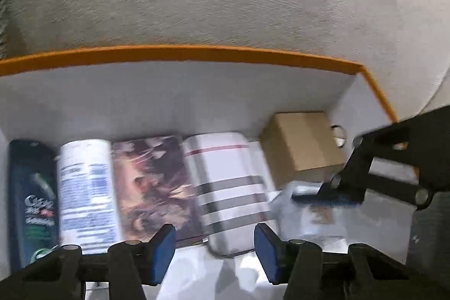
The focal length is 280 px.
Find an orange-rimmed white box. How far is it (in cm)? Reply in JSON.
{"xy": [160, 52], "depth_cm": 15.2}
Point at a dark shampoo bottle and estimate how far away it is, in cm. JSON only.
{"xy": [31, 198], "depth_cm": 16.1}
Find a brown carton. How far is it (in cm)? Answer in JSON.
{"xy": [302, 145], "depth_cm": 23.2}
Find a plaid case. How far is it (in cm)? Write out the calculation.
Pixel: (230, 185)
Edge pixels: (216, 132), (245, 253)
Size in pixels = √((245 - 216)² + (253 - 132)²) = 124 px
True size ≈ 10.2 cm
Distance from the camera = focal length × true size / size in pixels = 280 × 10.2 / 124 = 23.0 cm
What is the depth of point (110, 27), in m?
0.18
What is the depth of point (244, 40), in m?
0.21
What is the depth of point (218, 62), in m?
0.17
